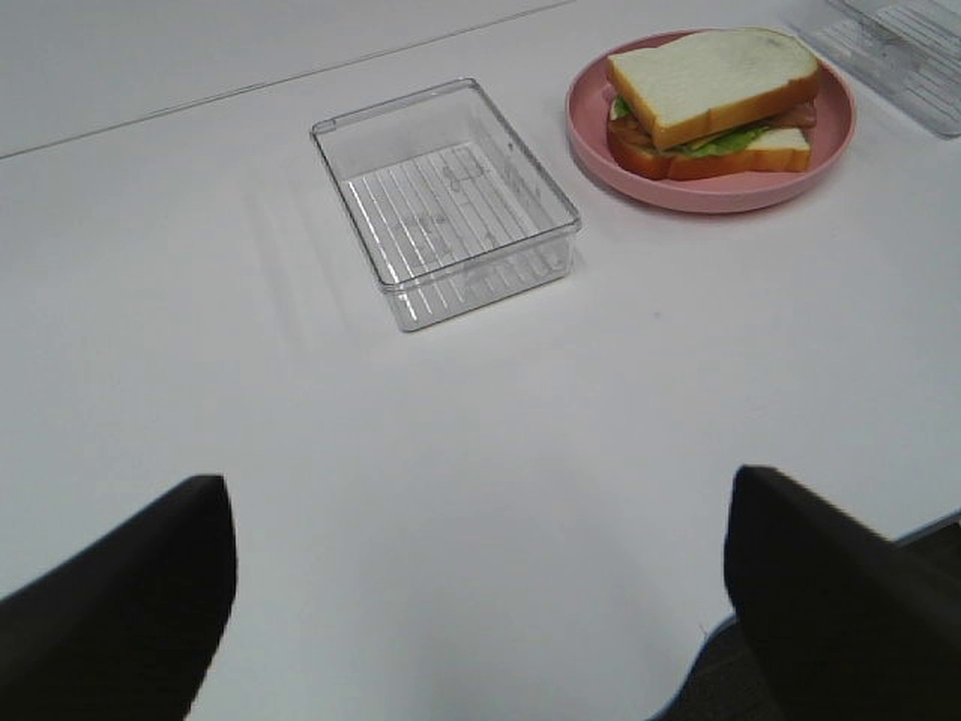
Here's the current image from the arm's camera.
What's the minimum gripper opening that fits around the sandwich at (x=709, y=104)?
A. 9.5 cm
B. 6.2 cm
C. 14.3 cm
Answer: C. 14.3 cm
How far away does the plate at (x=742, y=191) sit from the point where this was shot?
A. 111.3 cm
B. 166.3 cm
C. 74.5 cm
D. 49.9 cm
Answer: D. 49.9 cm
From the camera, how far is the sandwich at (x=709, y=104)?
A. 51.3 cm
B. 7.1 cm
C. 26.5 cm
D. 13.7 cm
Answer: A. 51.3 cm
